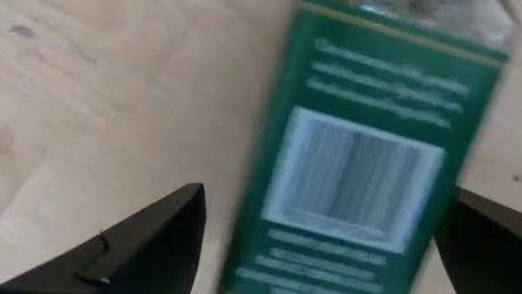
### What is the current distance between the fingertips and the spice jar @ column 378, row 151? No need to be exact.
0.04 m.

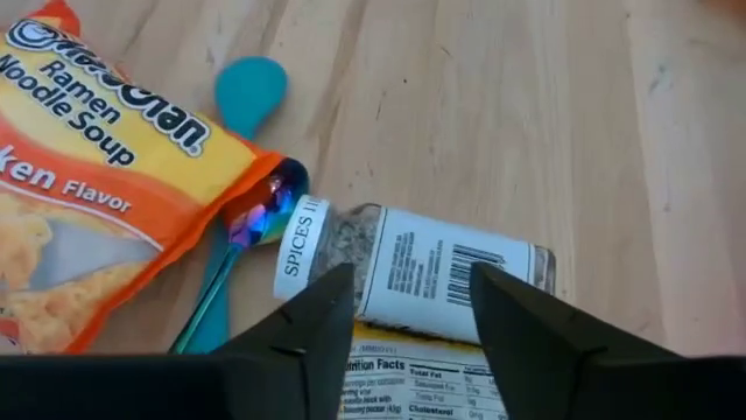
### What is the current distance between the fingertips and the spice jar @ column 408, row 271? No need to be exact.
0.03 m.

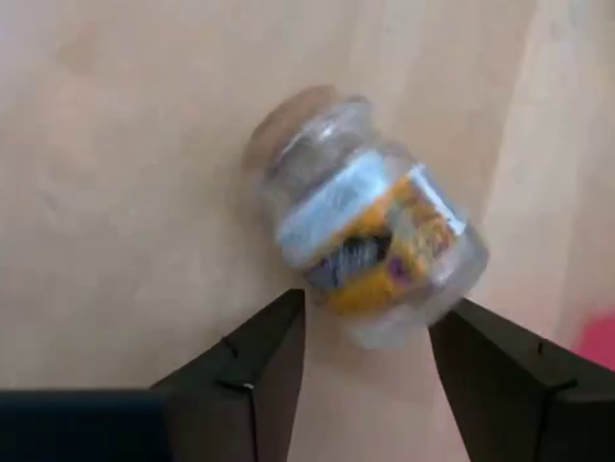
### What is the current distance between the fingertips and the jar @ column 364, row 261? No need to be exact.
0.02 m.

